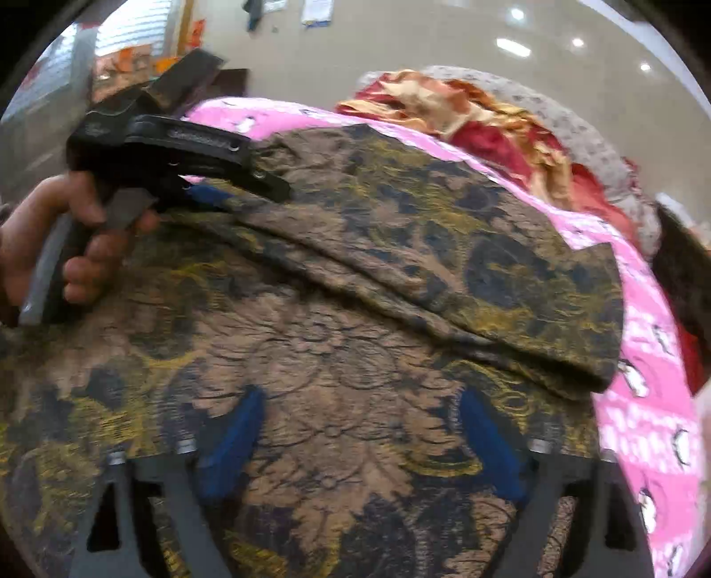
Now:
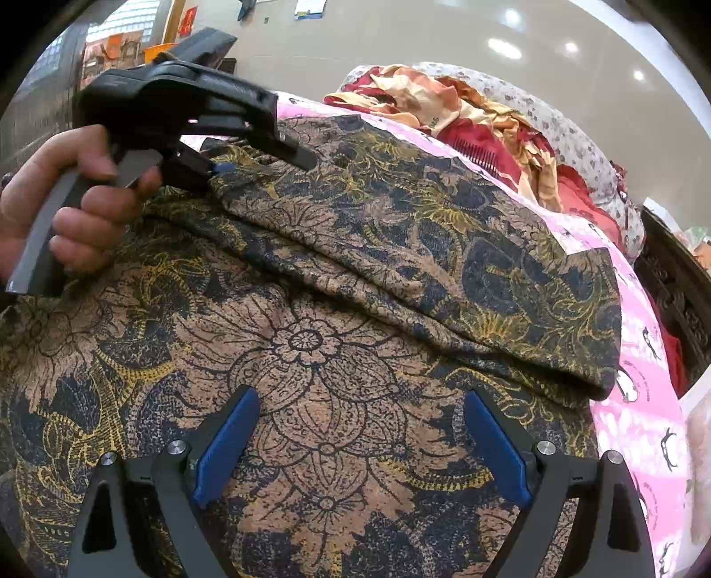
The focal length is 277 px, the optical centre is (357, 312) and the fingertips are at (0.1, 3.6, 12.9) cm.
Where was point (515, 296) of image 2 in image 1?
[517, 291]
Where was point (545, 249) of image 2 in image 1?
[551, 247]
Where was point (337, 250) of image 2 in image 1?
[344, 253]
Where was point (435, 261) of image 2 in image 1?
[437, 260]
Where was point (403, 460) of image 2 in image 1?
[401, 445]
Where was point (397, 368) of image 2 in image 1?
[400, 357]
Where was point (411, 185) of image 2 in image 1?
[417, 189]
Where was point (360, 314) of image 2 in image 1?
[365, 310]
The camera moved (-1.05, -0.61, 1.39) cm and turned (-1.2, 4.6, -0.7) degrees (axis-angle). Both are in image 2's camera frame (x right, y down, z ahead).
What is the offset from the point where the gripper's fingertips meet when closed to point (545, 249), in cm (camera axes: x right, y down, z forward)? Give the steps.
In image 1: (551, 247)
Lens distortion: too large to triangulate
Depth ≈ 25.1 cm
Right of the camera ≈ 21.1 cm
Down from the camera ≈ -7.0 cm
From the fingertips = (right, down, depth) - fingertips = (21.1, -7.0, 25.1) - (0.1, 3.6, 12.9) = (21.0, -10.6, 12.2) cm
Between the fingers? no
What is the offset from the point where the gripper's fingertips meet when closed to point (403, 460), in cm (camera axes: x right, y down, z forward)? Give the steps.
In image 1: (401, 445)
Lens distortion: large, but it has little effect on this depth
Corrected for the turn = (401, 445) rotated by (1.2, -4.6, 0.7) degrees = (377, 437)
Parallax in x = 377 - 403 = -26 px
Pixels from centre = 377 - 357 = 20 px
Depth = (focal length · move right - pixels from centre · move ahead) / parallax = (277 · (-1.05) - 20 · 1.39) / (-26) = (-290.85 - 27.8) / (-26) = -318.65 / (-26) = 12.3 cm
Right of the camera ≈ 2.3 cm
Down from the camera ≈ 7.4 cm
From the fingertips = (right, down, depth) - fingertips = (2.3, 7.4, 12.3) - (0.1, 3.6, 12.9) = (2.2, 3.8, -0.6) cm
Between the fingers? no
